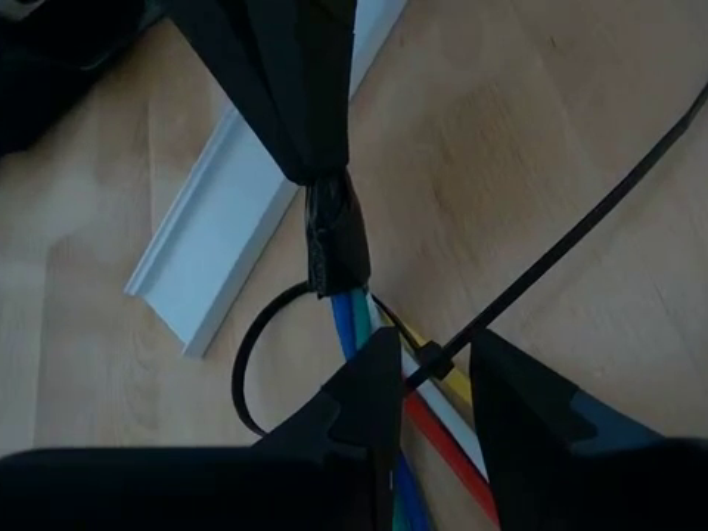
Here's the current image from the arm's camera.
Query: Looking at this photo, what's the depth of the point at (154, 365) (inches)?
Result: ~7.7 inches
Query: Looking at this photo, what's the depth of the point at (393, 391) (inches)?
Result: ~3.2 inches
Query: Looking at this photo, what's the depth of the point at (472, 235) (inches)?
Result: ~5.4 inches
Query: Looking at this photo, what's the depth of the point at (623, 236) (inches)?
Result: ~4.7 inches
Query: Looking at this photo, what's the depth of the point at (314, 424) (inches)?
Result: ~2.5 inches
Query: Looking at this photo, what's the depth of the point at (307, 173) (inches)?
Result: ~4.4 inches
